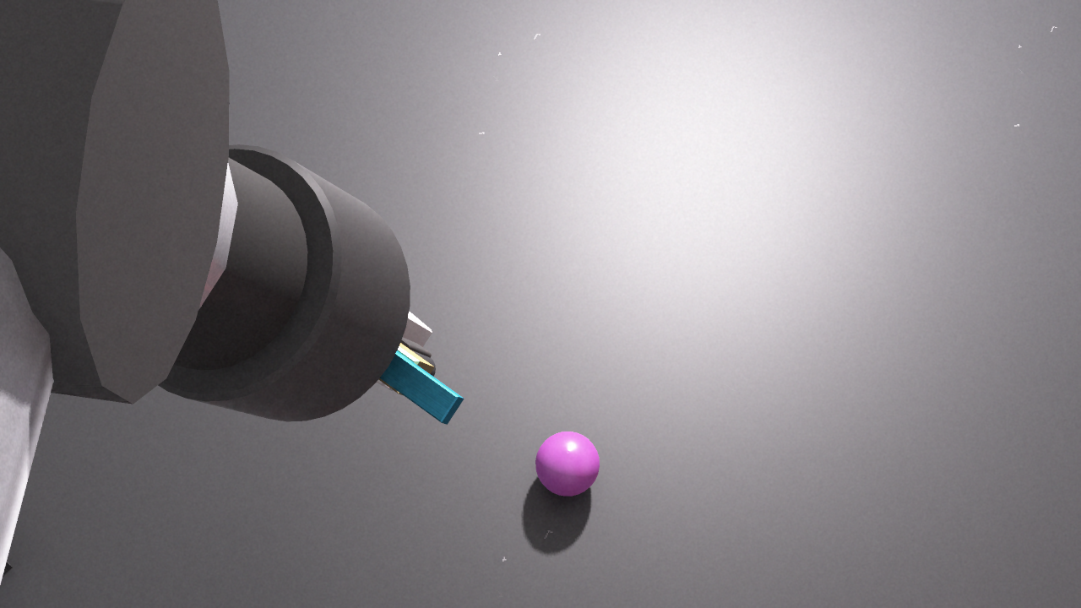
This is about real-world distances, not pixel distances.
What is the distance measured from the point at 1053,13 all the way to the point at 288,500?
0.469m

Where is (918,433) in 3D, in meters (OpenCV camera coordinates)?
(0.173, 0.059, 0.693)

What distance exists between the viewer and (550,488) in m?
0.664

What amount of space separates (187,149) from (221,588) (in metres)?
0.352

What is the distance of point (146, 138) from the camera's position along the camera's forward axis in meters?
0.321

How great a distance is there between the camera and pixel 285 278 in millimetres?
433

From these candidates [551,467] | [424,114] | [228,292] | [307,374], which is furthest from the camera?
[424,114]

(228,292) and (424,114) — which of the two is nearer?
(228,292)

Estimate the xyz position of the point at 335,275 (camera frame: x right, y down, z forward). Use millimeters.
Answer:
(-60, -8, 446)

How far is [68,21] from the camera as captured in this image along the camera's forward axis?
0.295 metres

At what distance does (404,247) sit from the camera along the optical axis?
0.736m

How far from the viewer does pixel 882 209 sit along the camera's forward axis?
746mm

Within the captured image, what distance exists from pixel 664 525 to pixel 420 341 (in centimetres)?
17.6

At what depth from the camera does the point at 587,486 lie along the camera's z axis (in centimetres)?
66.4

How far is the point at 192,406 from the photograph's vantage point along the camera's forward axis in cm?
69.8

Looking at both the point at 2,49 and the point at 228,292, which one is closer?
the point at 2,49

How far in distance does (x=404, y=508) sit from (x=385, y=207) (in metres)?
0.156
